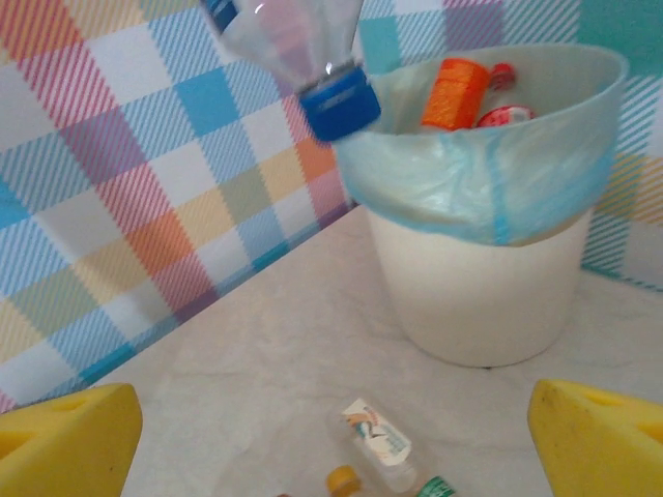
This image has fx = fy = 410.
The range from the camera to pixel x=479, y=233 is 0.337 m.
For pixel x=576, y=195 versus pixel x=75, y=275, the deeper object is pixel x=75, y=275.
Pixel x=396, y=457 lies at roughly 0.363 m from the camera.
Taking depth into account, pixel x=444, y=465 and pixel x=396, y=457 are 0.074 m apart.
